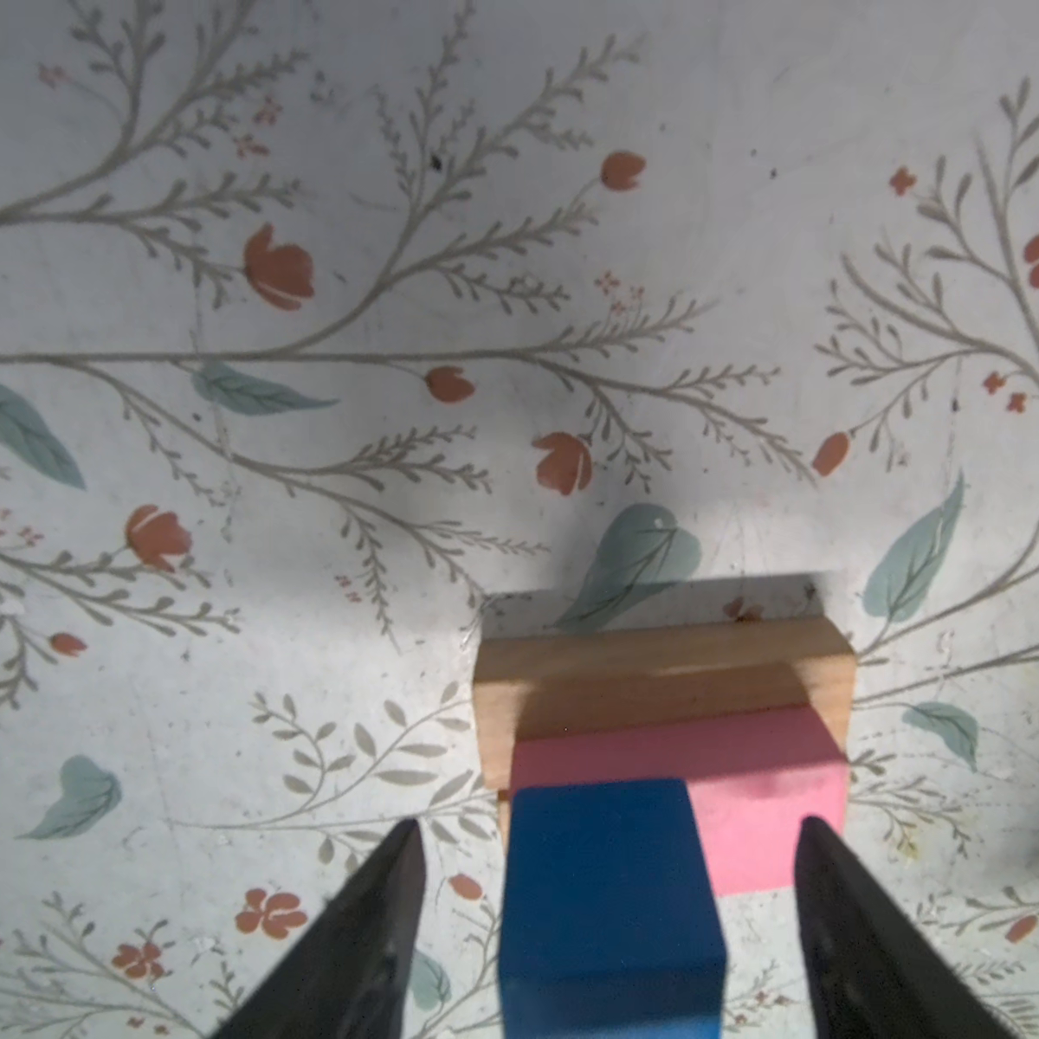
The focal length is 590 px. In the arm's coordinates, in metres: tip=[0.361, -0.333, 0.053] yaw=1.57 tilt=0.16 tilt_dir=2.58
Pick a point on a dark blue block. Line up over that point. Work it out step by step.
Dark blue block: pixel (616, 958)
Where the gripper would land: (603, 857)
Offset right in the picture: about 0.000 m
Offset up in the picture: about 0.006 m, ignoring height (the point only appears below the landing spot because of the viewpoint)
Picture right, in the arm's axes = (cos(yaw), sin(yaw)) = (cos(1.57), sin(1.57)) = (0.001, 1.000)
Picture up, in the arm's axes = (-sin(yaw), cos(yaw)) = (-1.000, 0.001)
Move = offset right * picture right + offset up * picture up = 0.000 * (0.001, 1.000) + 0.006 * (-1.000, 0.001) = (-0.006, 0.000) m
Goal = tip + move = (0.361, -0.333) + (-0.006, 0.000) = (0.355, -0.333) m
Length of the move = sqrt((-0.006)^2 + 0.000^2) = 0.006 m
Lined up before the move (within 0.02 m)? 0.006 < 0.02, so yes
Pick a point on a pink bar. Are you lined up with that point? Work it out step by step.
Pink bar: pixel (765, 770)
Where the gripper would land: (603, 857)
Offset right in the picture: about 0.030 m
Offset up in the picture: about 0.006 m
Picture right, in the arm's axes = (cos(yaw), sin(yaw)) = (cos(1.57), sin(1.57)) = (0.001, 1.000)
Picture up, in the arm's axes = (-sin(yaw), cos(yaw)) = (-1.000, 0.001)
Move = offset right * picture right + offset up * picture up = 0.030 * (0.001, 1.000) + 0.006 * (-1.000, 0.001) = (-0.006, 0.030) m
Goal = tip + move = (0.361, -0.333) + (-0.006, 0.030) = (0.355, -0.303) m
Length of the move = sqrt((-0.006)^2 + 0.030^2) = 0.031 m
Lined up (within 0.02 m)? 0.031 >= 0.02, so no
